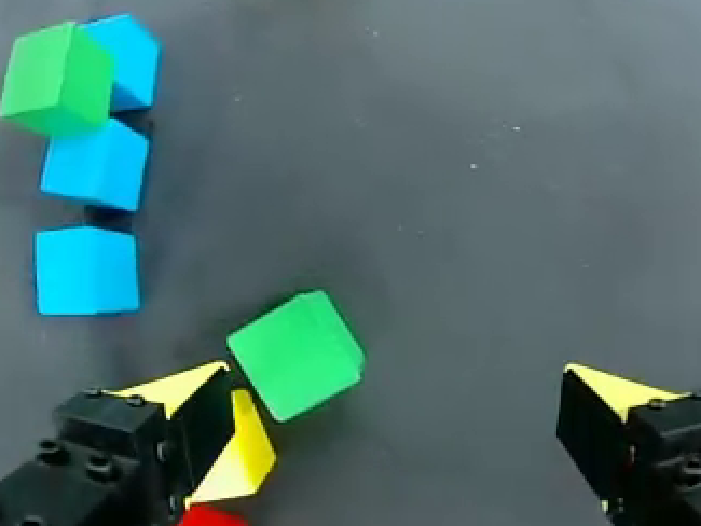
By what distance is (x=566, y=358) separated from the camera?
152 mm

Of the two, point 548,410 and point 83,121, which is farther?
point 548,410

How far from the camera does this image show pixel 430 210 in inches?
6.23

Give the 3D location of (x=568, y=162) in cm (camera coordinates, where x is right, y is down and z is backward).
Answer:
(8.2, -3.7, -15.4)

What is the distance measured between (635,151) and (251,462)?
18.3 centimetres

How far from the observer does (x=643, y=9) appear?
6.01 inches

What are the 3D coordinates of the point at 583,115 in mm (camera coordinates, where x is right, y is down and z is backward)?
(91, -56, -154)

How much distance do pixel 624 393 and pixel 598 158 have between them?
0.11 m

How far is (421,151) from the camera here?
0.16m

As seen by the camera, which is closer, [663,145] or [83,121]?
[83,121]

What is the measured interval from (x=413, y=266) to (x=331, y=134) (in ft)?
0.19

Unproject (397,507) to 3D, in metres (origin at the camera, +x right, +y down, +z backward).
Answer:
(0.016, 0.094, -0.155)

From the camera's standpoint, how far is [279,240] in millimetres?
163

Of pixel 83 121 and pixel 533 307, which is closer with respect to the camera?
pixel 83 121

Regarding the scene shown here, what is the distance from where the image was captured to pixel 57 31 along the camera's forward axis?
112 millimetres

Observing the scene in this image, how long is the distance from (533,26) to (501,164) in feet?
0.21

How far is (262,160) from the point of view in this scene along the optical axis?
0.539 feet

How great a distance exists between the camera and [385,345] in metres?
0.16

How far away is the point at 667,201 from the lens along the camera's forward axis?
15.0cm

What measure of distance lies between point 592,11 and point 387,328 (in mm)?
160

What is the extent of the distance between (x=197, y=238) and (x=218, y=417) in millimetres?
83
